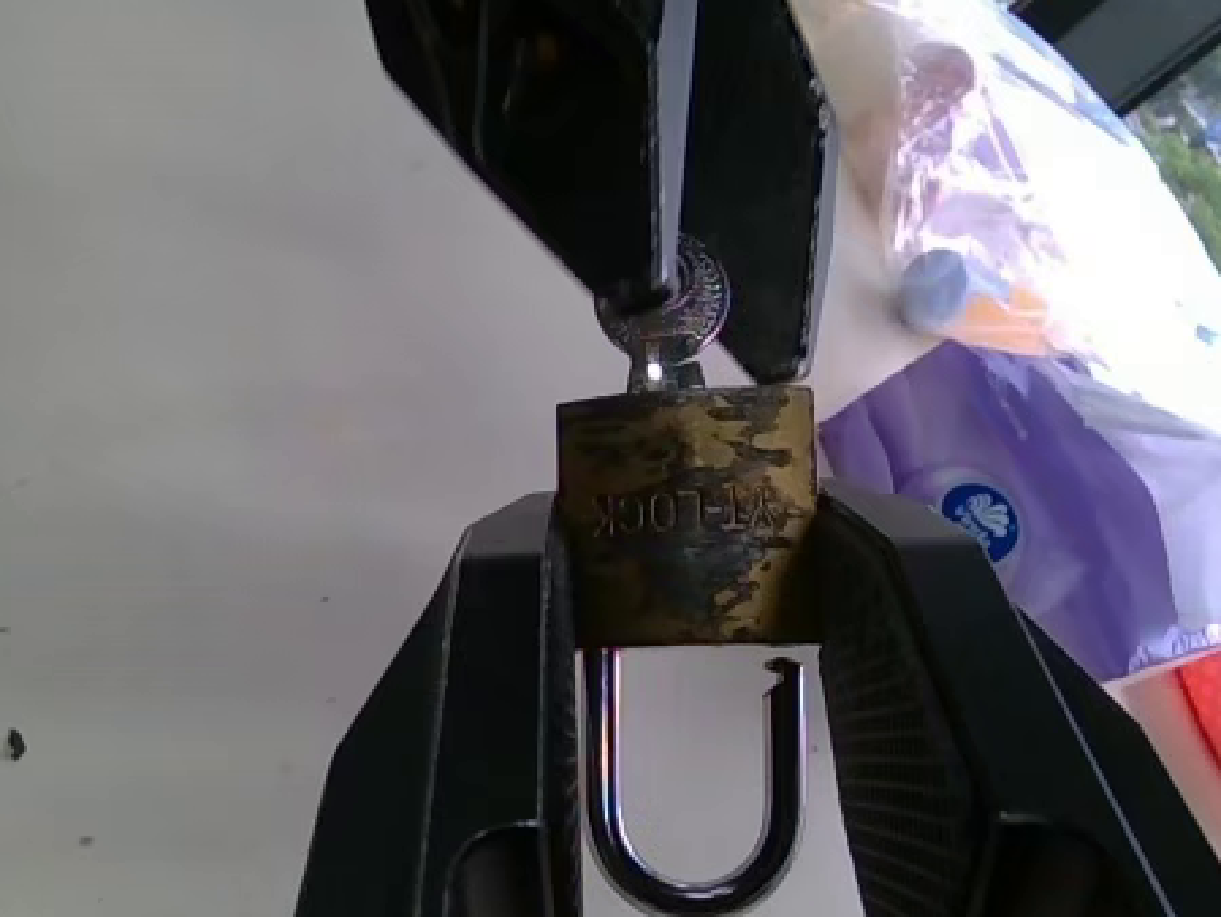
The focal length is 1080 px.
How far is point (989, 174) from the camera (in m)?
0.474
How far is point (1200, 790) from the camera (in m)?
0.402
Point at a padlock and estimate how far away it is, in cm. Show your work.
Location: (687, 486)
Edges: (684, 388), (693, 643)
Span in pixels = √((693 − 684)² + (643 − 388)²) = 255 px
True span ≈ 2.2 cm
Depth = focal length × true span ÷ span in pixels = 1080 × 2.2 ÷ 255 = 9.3 cm
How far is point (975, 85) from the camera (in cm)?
45.9
